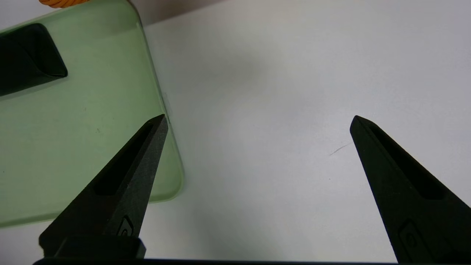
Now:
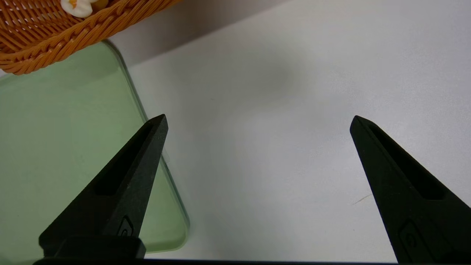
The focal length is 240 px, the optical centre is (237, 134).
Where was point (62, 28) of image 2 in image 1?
out of view
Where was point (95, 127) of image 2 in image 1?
[104, 79]
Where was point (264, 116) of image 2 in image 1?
[261, 74]
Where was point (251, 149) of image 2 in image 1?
[248, 104]
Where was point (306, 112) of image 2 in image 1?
[297, 73]
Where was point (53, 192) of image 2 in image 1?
[50, 144]
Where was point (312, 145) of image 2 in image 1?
[300, 101]
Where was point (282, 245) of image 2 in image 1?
[268, 195]
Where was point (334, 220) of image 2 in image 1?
[314, 170]
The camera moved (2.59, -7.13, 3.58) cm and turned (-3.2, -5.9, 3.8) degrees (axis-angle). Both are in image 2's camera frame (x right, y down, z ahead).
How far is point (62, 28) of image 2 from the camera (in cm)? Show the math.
Match in image 1: out of view, so can't triangulate
Depth by eye ≈ 23.0 cm
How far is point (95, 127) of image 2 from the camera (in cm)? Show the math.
Match in image 1: (104, 79)
Lens distortion: small
Without the rotation = (104, 79) rotated by (3.2, 5.9, -3.8) degrees = (130, 76)
Parallax in y = 76 - 127 = -51 px
Pixels from centre = 76 - 134 = -58 px
Depth = (focal length * move down - pixels from centre * move ahead) / parallax = (240 * (-7.13) - (-58) * 3.58) / (-51) = (-1711.2 - (-207.64)) / (-51) = -1503.56 / (-51) = 29.5 cm
